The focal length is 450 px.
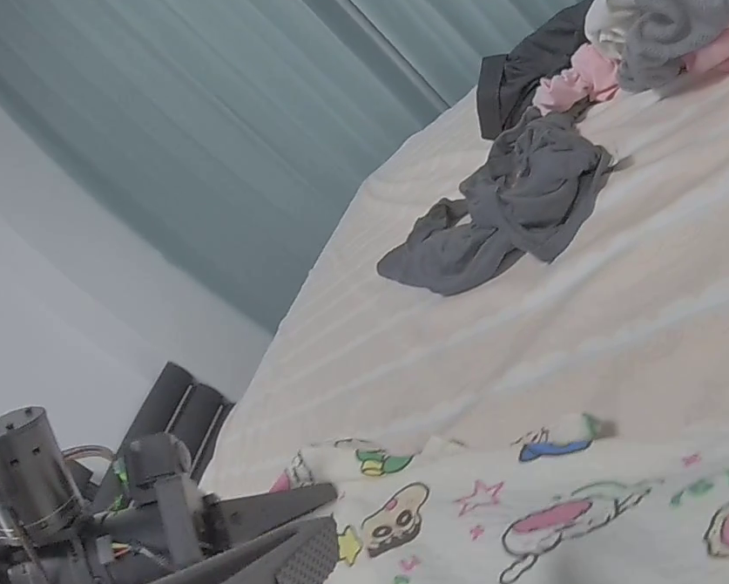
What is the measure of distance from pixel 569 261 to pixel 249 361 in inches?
94.88

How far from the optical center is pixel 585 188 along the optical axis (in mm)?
339

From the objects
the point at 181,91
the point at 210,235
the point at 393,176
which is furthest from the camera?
the point at 210,235

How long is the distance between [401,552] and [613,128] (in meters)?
0.423

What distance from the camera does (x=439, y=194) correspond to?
721 mm

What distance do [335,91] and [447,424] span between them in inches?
62.35

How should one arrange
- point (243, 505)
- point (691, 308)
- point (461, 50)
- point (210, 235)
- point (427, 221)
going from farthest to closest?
point (210, 235) > point (461, 50) > point (427, 221) > point (243, 505) > point (691, 308)

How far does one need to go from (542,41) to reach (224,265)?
2.130 metres

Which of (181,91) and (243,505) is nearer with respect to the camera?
(243,505)

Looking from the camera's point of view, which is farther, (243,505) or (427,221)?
(427,221)

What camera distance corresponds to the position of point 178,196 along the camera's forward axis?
2220 mm

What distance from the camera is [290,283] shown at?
7.874 feet

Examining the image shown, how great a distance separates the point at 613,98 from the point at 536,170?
0.704 feet

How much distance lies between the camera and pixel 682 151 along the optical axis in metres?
0.276

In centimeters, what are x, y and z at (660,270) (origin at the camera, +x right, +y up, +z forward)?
(17.4, 1.4, 22.8)

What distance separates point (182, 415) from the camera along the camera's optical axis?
7.193 ft

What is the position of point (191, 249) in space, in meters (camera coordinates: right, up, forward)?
(-0.906, 0.212, 2.424)

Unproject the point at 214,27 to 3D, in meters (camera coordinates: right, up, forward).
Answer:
(-0.622, 0.963, 1.628)

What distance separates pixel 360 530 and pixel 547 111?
484 millimetres

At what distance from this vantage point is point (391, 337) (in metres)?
0.511

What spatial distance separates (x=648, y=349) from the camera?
0.670 feet

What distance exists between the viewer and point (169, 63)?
5.822 feet

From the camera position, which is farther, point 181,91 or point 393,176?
point 181,91
